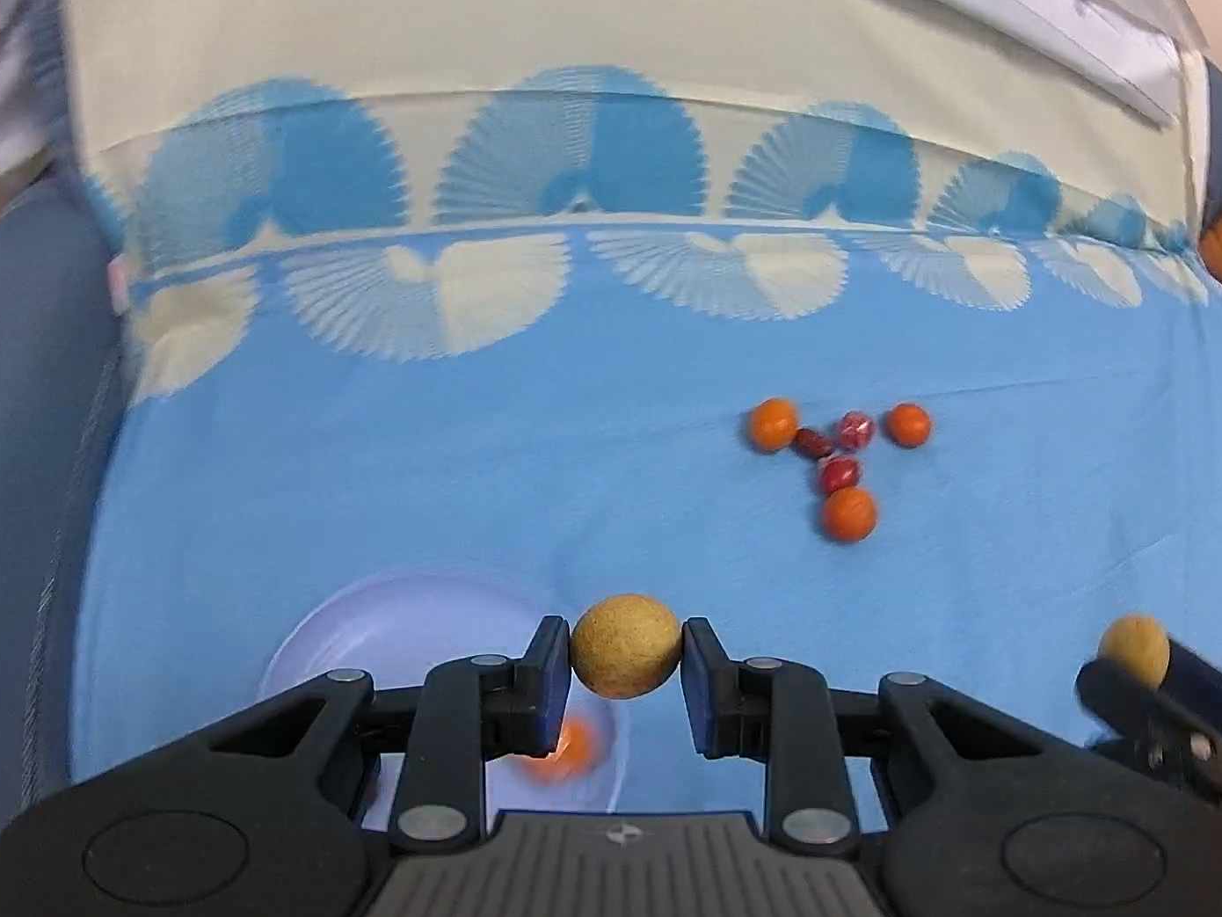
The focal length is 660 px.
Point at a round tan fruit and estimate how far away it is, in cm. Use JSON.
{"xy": [627, 658], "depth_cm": 13.4}
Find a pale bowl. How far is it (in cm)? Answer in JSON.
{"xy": [359, 635], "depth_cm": 34.8}
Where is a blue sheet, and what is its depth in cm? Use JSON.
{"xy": [473, 503], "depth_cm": 43.5}
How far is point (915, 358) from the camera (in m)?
0.582
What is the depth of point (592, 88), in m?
0.542
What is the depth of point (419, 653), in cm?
35.0
